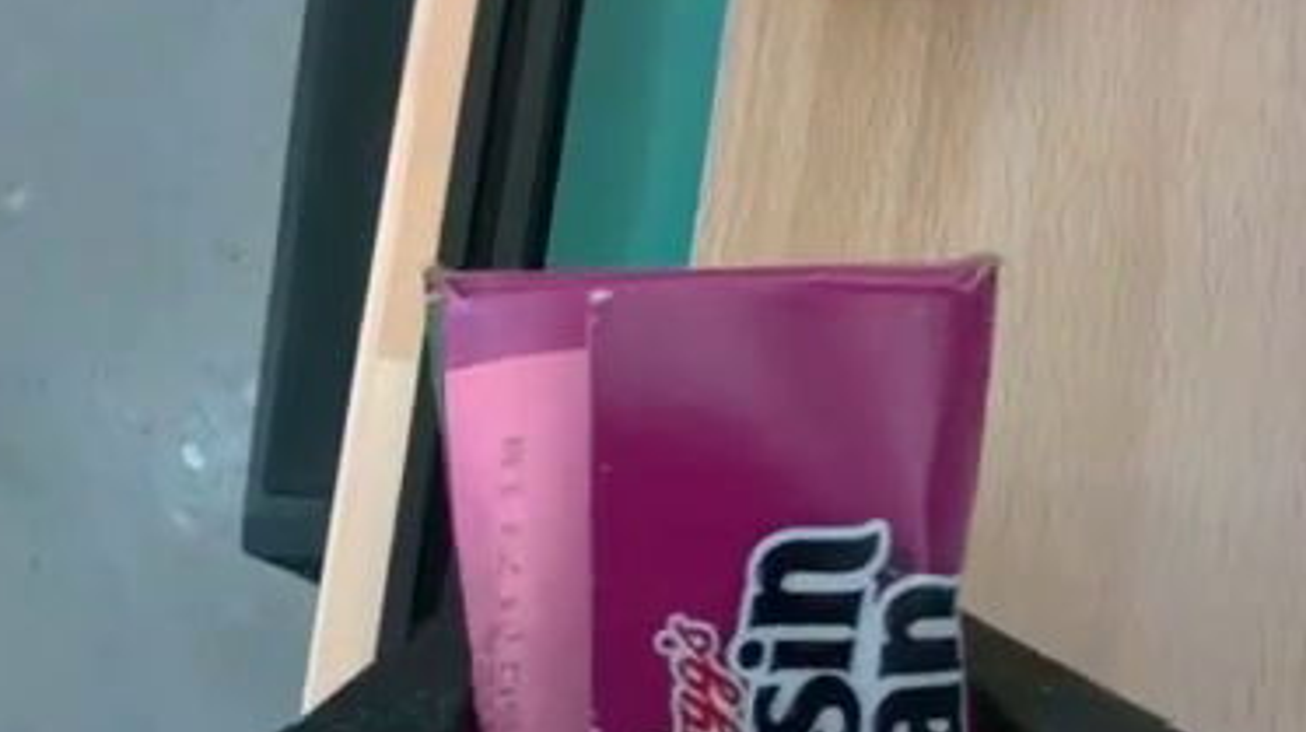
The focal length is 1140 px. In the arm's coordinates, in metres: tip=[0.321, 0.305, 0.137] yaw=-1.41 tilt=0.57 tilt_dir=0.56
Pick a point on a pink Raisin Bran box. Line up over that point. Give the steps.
Pink Raisin Bran box: at (712, 422)
Going straight down, the gripper lands at: (699, 628)
Gap right in the image ~ 0.007 m
Gap up in the image ~ 0.013 m
Image right, in the arm's axes = (cos(yaw), sin(yaw)) = (cos(-1.41), sin(-1.41)) = (0.160, -0.987)
Image up, in the arm's axes = (-sin(yaw), cos(yaw)) = (0.987, 0.160)
Move = gap right * image right + gap up * image up = 0.007 * (0.160, -0.987) + 0.013 * (0.987, 0.160) = (0.014, -0.005) m
Goal = tip + move = (0.321, 0.305) + (0.014, -0.005) = (0.335, 0.300) m
Distance to move = sqrt(0.014**2 + (-0.005)**2) = 0.015 m
Lined up to begin with (within 0.02 m)? 0.015 < 0.02, so yes
